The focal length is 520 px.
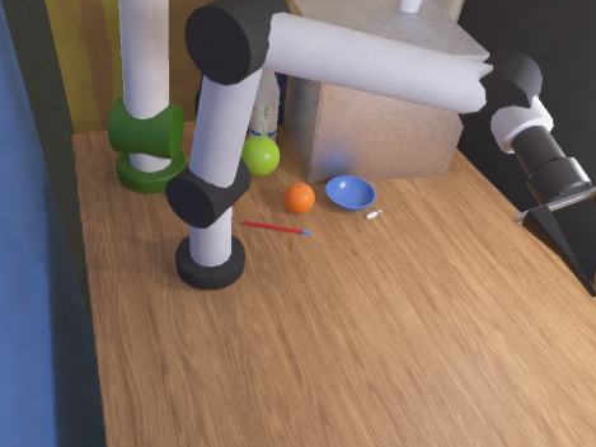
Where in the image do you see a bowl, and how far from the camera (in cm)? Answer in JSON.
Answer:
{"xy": [350, 193], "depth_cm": 107.6}

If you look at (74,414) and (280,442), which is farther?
(74,414)

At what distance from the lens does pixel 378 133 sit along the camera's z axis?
1.037 meters

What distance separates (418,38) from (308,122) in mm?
266

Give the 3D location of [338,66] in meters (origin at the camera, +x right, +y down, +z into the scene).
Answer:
(0.047, -0.182, 0.598)

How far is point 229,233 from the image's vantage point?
0.833m

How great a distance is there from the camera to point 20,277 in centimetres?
67.0

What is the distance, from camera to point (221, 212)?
757 mm

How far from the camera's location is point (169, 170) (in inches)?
40.32

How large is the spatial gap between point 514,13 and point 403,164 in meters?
0.426

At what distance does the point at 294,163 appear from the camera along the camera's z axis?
1.142 m

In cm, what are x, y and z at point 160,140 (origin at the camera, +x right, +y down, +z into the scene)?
(-25.0, -15.2, 94.9)

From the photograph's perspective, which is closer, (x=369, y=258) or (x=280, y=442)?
(x=280, y=442)

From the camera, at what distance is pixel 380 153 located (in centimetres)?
107.3

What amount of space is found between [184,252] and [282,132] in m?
0.468

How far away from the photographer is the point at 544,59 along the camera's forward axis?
3.561 feet

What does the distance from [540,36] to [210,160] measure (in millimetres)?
801

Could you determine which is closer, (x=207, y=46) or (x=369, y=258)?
(x=207, y=46)
